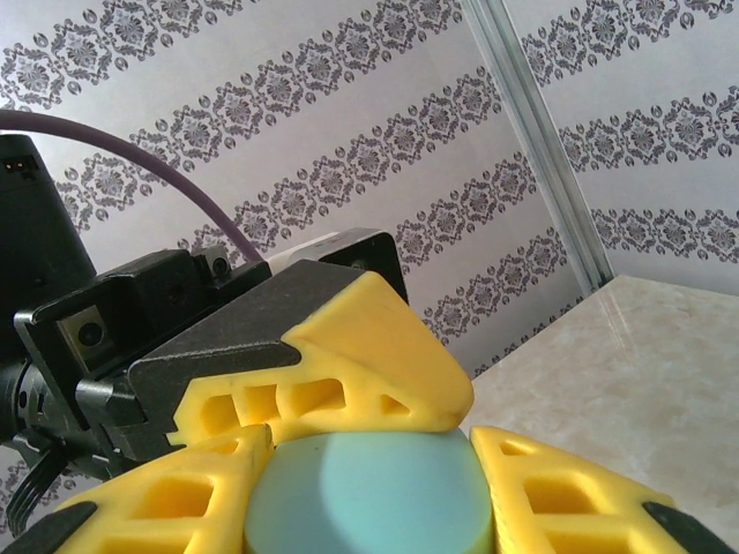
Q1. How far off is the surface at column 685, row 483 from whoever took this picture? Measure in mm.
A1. 373 mm or so.

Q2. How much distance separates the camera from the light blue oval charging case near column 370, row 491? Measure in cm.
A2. Somewhere near 7.2 cm.

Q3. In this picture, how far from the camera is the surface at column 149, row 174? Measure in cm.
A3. Around 56.5 cm.

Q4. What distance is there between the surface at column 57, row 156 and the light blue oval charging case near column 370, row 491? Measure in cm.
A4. My estimate is 62.2 cm.

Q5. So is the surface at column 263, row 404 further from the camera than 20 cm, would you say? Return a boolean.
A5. false

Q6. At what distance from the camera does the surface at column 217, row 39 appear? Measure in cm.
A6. The camera is 55.9 cm from the surface at column 217, row 39.

